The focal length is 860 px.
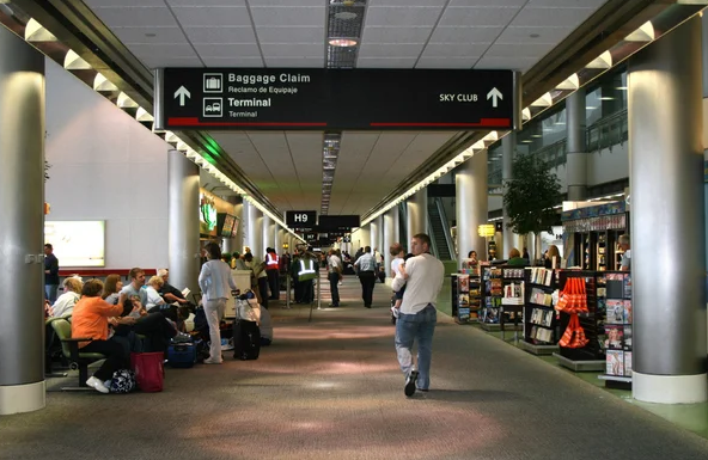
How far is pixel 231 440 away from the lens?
264 inches

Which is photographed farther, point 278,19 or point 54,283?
point 54,283

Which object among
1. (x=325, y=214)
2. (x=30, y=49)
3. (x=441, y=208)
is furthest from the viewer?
(x=441, y=208)

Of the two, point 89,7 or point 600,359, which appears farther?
point 600,359

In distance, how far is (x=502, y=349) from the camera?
12.9 metres

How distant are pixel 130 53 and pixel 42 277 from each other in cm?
241

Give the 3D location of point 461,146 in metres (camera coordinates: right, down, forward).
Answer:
(1.88, -1.47, 15.00)

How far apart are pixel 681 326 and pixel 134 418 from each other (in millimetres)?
5246

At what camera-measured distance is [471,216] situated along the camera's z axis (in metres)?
20.3

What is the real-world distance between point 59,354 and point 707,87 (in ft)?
28.2

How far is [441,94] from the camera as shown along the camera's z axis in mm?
9060

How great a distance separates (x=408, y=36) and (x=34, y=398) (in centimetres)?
491

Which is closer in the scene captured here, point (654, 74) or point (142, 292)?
point (654, 74)

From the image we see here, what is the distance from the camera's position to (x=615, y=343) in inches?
366

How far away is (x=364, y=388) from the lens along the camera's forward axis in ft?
30.2

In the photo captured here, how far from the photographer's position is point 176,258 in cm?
1840

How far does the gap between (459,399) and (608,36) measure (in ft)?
12.2

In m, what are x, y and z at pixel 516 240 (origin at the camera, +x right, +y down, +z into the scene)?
(8.03, 0.53, 42.40)

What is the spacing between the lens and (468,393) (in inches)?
348

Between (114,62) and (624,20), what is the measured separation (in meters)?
4.92

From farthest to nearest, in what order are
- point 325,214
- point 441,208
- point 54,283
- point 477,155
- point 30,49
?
point 441,208
point 325,214
point 477,155
point 54,283
point 30,49

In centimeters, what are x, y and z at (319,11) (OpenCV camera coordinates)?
(-29, -184, 719)

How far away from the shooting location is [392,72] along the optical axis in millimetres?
9131
